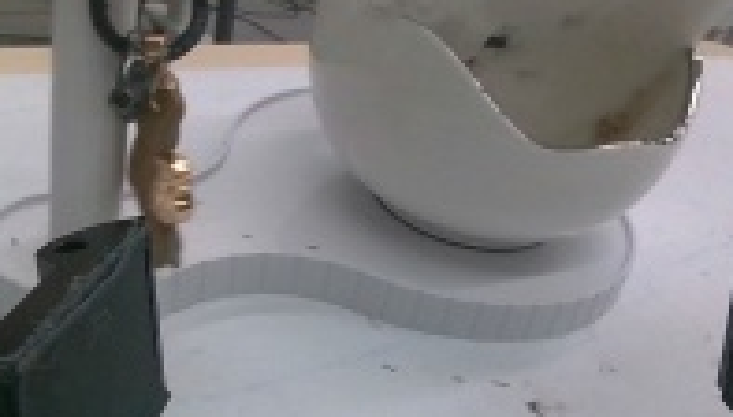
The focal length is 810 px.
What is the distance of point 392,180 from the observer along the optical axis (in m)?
0.27

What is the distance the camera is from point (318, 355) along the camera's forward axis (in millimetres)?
245

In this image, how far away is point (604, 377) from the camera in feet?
0.88

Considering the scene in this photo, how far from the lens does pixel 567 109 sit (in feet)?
1.02

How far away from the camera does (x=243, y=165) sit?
311mm

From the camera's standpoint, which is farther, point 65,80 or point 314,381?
point 314,381

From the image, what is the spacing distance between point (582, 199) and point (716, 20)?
85 mm

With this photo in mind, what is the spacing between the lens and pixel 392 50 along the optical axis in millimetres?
248

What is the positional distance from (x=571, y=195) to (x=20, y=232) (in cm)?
17.1

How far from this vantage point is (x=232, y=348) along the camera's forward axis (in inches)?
9.43

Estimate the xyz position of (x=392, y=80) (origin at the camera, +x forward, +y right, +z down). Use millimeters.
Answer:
(252, 8, -39)

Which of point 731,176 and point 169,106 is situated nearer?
point 169,106

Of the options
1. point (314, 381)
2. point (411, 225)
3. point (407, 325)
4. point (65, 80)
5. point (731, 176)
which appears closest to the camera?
point (65, 80)

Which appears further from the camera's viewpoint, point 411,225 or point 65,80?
point 411,225

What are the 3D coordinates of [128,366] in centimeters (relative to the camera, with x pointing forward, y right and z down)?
(9.0, -2.7, 1.8)

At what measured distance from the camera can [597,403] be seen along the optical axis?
0.26 metres

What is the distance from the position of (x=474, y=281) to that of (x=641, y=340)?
7.0 centimetres

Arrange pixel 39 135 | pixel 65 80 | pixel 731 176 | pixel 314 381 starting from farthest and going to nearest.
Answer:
pixel 731 176 → pixel 39 135 → pixel 314 381 → pixel 65 80

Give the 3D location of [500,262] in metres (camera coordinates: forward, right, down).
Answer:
(0.290, 0.048, 0.020)

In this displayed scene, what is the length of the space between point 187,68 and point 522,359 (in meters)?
0.23

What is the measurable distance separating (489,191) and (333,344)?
69 mm

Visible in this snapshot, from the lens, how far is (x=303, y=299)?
26.7 centimetres

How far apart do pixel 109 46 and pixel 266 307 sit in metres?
0.10
